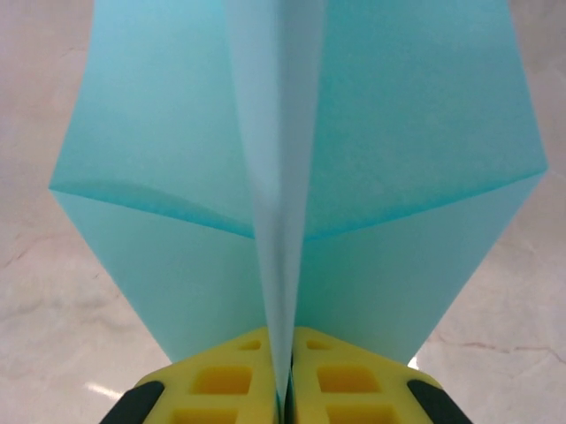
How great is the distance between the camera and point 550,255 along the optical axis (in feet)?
0.396

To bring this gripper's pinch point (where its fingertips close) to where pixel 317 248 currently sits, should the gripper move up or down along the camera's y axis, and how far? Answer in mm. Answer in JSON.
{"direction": "up", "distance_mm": 27}

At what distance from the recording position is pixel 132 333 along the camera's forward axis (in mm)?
173

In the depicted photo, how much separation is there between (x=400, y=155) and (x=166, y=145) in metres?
0.055

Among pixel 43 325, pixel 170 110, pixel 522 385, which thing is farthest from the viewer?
pixel 43 325

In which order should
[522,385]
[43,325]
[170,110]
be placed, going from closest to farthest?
[170,110] < [522,385] < [43,325]

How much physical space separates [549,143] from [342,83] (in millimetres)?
84

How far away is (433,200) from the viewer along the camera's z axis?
8.2cm

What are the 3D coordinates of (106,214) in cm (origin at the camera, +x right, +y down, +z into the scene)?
(-4.0, 0.0, 7.9)

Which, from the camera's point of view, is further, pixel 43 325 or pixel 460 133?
pixel 43 325

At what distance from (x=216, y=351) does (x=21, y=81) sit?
0.168 m

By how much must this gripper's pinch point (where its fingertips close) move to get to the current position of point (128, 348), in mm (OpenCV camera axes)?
(-78, 34, 82)

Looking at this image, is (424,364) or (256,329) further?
(424,364)

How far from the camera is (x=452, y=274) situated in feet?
0.287

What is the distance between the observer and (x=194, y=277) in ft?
0.279

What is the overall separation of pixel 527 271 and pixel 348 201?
8.8cm

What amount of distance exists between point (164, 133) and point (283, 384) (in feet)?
0.198

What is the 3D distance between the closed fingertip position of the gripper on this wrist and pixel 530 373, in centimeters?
10.3

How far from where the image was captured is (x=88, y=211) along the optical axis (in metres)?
0.079

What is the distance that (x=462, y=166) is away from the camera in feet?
0.275

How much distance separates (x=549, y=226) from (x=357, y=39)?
96 millimetres

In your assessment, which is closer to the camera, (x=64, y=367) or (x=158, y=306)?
(x=158, y=306)

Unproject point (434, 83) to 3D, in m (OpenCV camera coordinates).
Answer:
(0.037, -0.031, 0.082)

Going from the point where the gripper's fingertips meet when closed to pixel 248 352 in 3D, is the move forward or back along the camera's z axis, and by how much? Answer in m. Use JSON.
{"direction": "back", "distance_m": 0.019}

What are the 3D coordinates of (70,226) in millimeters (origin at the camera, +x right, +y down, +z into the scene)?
(-103, 7, 171)

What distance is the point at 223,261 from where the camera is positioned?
84 mm

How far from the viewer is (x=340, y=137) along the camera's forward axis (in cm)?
8.0
